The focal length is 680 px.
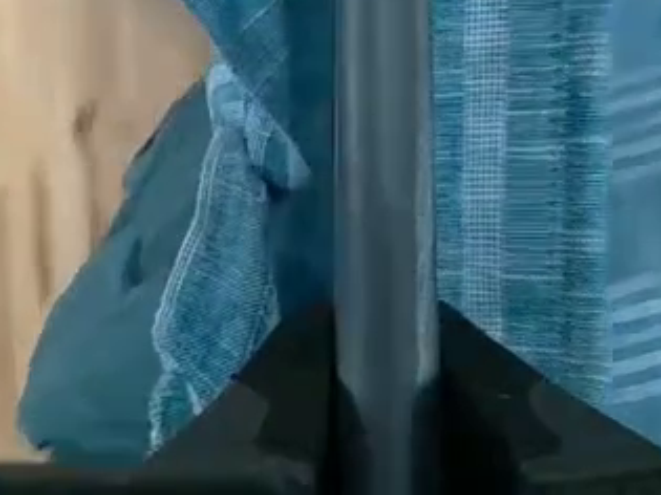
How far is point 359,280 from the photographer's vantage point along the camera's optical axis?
7.9 centimetres

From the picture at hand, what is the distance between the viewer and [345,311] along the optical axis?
3.14 inches

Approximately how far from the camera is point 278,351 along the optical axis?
0.08 metres

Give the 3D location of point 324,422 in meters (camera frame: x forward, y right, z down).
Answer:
(0.069, -0.001, 0.017)

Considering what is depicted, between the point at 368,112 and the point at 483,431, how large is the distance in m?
0.04

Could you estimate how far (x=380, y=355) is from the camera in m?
0.08

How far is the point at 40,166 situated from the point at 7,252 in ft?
0.20

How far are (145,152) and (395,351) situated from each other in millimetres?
372

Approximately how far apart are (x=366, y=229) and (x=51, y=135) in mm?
416

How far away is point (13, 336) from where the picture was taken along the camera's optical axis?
1.385 feet

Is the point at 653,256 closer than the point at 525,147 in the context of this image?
No

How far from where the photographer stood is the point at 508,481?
0.06 meters

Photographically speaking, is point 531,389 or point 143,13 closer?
point 531,389

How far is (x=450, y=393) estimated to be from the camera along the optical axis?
7.9 cm

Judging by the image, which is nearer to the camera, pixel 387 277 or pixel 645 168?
pixel 387 277

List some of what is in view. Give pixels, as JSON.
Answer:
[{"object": "thin dark hanger bar", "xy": [378, 80]}]

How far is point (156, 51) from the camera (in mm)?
457

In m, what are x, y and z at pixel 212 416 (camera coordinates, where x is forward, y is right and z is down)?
(0.067, -0.012, 0.016)
